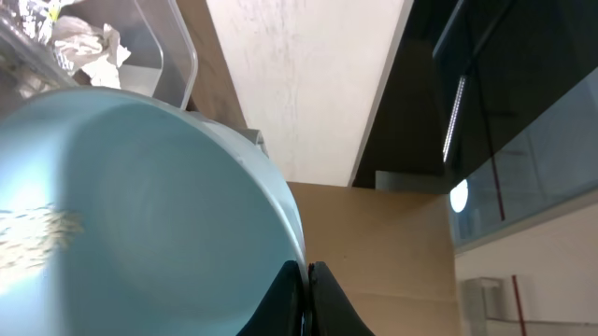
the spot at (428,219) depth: 1243 mm.
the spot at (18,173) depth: 111 mm.
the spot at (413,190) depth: 1295 mm.
